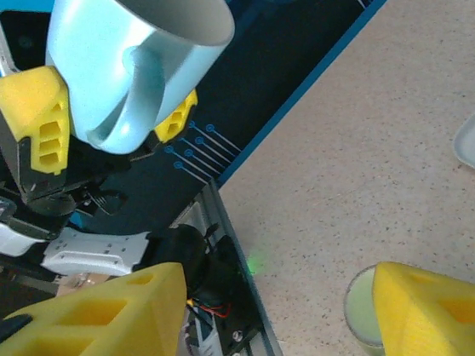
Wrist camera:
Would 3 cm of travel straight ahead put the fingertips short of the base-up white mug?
yes
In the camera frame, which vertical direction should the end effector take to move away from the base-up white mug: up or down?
down
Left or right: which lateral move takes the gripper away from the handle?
right
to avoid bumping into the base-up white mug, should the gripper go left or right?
right
